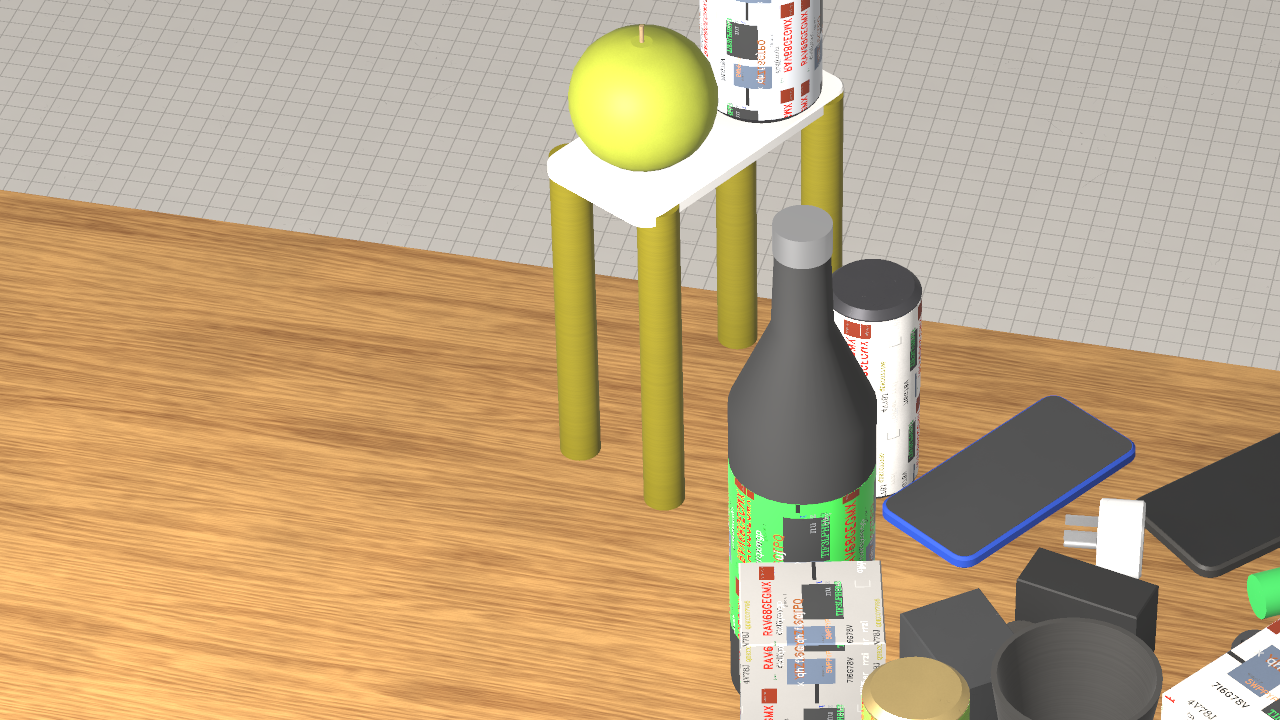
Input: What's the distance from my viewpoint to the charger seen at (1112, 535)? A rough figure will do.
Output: 263 cm
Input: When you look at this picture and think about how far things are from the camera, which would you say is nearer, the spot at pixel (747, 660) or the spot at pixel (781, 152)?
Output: the spot at pixel (747, 660)
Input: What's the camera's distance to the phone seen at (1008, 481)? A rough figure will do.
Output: 270 cm
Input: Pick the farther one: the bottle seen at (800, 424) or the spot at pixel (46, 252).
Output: the spot at pixel (46, 252)
